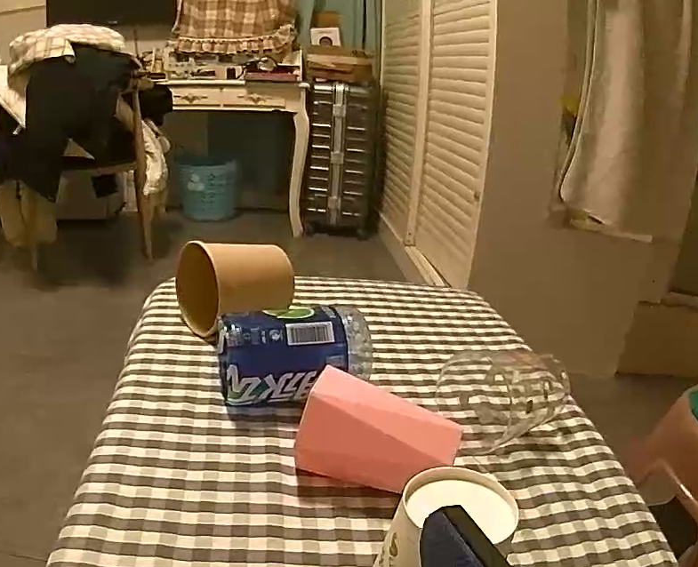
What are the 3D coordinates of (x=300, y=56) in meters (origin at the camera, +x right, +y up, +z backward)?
(-0.172, 1.081, -2.450)

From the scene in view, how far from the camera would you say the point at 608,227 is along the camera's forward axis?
4.686 feet

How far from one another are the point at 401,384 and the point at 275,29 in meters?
2.399

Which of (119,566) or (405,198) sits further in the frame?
(405,198)

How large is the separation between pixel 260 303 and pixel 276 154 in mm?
2283

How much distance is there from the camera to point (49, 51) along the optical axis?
1.386 meters

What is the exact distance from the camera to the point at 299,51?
2.479 m

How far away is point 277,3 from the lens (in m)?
2.418

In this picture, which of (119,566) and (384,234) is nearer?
(119,566)

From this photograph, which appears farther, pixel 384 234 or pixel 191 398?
pixel 384 234

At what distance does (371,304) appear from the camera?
0.601 meters

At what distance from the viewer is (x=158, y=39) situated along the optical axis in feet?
8.064

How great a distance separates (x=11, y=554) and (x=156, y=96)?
1.671 metres

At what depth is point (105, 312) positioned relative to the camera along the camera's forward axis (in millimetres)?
1594

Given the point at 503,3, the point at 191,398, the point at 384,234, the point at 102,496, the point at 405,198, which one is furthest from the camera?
the point at 384,234

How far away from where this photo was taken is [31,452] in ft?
3.131

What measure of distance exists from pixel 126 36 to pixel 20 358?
1901 millimetres

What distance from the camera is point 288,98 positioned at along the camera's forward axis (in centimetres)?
228.8

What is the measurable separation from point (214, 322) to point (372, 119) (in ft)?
6.698

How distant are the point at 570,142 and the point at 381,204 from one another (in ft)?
4.515

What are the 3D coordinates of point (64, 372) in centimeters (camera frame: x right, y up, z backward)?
(-72.4, -22.3, -125.1)

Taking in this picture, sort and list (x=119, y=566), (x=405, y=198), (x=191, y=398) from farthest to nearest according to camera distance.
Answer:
(x=405, y=198), (x=191, y=398), (x=119, y=566)

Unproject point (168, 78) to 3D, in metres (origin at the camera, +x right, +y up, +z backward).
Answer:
(-0.773, 0.967, -2.307)
